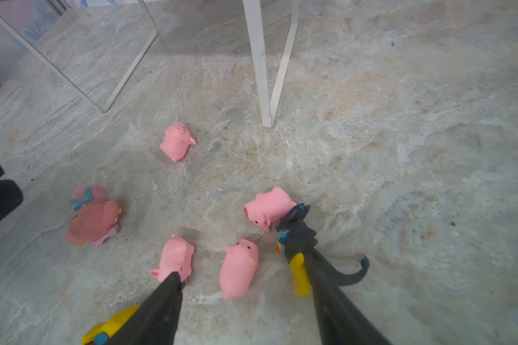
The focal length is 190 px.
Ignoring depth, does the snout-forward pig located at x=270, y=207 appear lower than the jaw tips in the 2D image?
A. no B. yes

A

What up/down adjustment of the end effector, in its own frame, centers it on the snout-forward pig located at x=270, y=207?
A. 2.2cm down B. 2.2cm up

A

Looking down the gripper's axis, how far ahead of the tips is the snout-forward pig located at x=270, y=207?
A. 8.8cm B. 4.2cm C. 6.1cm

A

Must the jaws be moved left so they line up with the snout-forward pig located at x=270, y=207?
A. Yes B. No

B

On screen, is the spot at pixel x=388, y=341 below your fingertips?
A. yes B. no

A

